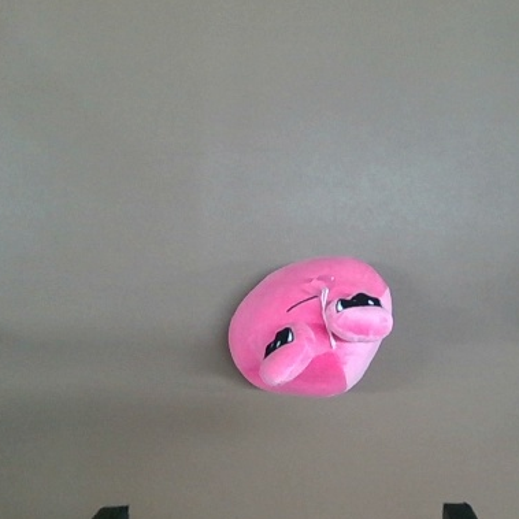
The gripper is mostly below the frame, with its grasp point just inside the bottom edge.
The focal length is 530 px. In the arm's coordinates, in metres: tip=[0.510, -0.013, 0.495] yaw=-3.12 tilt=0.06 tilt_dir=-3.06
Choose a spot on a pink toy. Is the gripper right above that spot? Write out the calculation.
Pink toy: at (308, 330)
Going straight down, the gripper lands at: (287, 346)
Gap right in the image ~ 0.019 m
Gap up in the image ~ 0.013 m
Image right, in the arm's axes = (cos(yaw), sin(yaw)) = (cos(-3.12), sin(-3.12)) = (-1.000, -0.022)
Image up, in the arm's axes = (-sin(yaw), cos(yaw)) = (0.022, -1.000)
Move = gap right * image right + gap up * image up = 0.019 * (-1.000, -0.022) + 0.013 * (0.022, -1.000) = (-0.019, -0.013) m
Target = tip + move = (0.510, -0.013) + (-0.019, -0.013) = (0.491, -0.026) m
Distance to move = sqrt((-0.019)**2 + (-0.013)**2) = 0.023 m
Lined up (within 0.02 m)? 0.023 >= 0.02, so no
